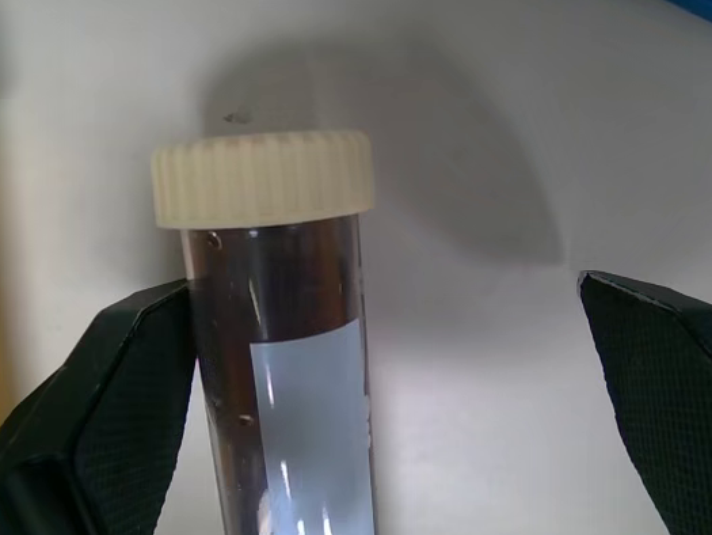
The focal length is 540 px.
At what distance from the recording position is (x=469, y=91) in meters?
0.102

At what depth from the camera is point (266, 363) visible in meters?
0.079

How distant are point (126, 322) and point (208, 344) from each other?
0.045 feet

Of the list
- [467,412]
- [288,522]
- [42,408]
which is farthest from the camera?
[467,412]

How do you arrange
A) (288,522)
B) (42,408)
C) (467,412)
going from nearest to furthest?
(42,408) → (288,522) → (467,412)

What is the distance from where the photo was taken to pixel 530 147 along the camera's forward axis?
0.107 metres

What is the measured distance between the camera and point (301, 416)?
8.2 cm

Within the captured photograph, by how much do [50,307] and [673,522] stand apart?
4.31 inches

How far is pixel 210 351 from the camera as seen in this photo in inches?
3.21

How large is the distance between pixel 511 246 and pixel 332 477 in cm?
5.7

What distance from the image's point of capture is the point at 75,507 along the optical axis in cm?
5.8

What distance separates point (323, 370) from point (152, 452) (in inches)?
1.05

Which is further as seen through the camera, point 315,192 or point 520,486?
point 520,486

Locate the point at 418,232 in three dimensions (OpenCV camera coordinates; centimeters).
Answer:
(1.2, -0.7, 10.7)

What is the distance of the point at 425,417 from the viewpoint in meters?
0.118

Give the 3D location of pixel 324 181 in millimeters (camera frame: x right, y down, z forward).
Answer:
(-5, -13, 79)

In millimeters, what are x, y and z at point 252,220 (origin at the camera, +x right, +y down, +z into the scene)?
(-15, -7, 75)

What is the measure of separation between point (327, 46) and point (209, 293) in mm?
50

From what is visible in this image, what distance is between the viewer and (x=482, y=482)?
0.123 meters

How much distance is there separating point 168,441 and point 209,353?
14 mm

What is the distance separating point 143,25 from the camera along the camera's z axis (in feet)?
0.301

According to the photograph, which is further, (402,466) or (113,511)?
(402,466)
